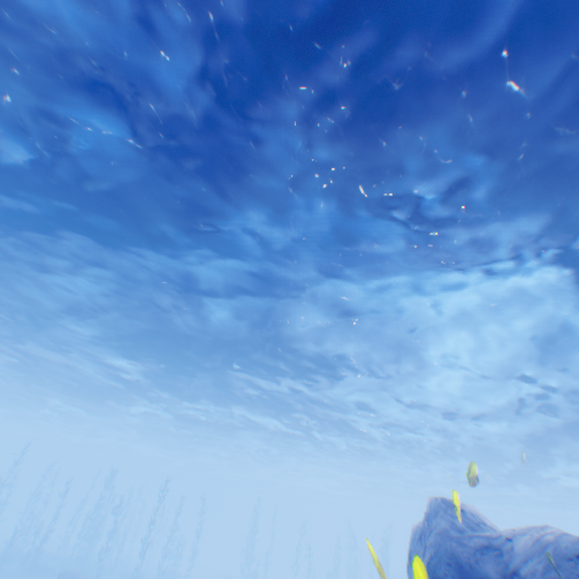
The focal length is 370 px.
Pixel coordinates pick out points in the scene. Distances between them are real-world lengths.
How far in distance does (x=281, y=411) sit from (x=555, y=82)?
971 inches

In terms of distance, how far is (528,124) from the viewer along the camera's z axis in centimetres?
689

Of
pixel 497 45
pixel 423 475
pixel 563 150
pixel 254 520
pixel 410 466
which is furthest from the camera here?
pixel 254 520

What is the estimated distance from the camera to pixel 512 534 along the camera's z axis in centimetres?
676

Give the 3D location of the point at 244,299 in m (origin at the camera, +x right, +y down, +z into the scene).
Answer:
(-1.74, 0.38, 14.29)

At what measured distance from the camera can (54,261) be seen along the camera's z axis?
14278 millimetres

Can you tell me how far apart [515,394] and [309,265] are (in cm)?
1290

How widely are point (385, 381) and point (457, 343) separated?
214 inches

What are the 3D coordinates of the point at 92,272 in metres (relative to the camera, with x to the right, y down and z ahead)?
(-7.71, -0.70, 14.47)

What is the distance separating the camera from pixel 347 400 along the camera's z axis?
22.3 m

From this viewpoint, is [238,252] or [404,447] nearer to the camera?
[238,252]

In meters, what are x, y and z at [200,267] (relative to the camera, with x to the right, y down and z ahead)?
(-3.10, -0.78, 12.91)

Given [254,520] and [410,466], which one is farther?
[254,520]

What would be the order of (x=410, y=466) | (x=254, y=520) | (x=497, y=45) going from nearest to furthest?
(x=497, y=45), (x=410, y=466), (x=254, y=520)

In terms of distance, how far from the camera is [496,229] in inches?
362

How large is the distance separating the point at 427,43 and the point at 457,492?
49543 millimetres

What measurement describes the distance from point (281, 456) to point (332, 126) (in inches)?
1655

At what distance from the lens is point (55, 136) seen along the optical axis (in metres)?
9.06

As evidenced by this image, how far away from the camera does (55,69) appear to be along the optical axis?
7.57 meters

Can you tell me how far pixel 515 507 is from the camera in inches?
1795

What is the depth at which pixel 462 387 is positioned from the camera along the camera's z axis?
703 inches

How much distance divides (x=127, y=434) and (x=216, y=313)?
41627 mm
